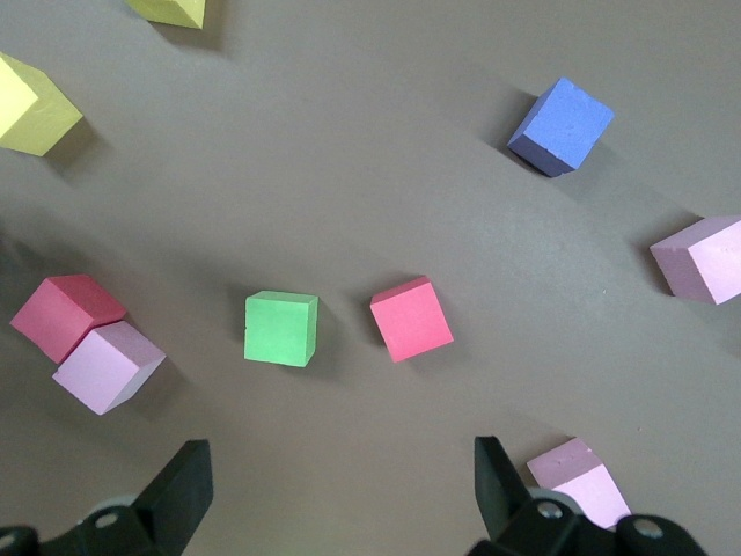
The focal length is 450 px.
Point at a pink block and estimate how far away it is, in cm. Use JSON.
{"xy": [408, 312], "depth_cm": 41.1}
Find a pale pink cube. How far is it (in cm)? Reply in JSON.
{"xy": [698, 260], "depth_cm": 39.5}
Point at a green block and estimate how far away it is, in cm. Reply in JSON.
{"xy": [279, 319], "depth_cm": 41.4}
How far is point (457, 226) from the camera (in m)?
0.46
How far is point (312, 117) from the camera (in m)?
0.46
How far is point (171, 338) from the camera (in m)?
0.48
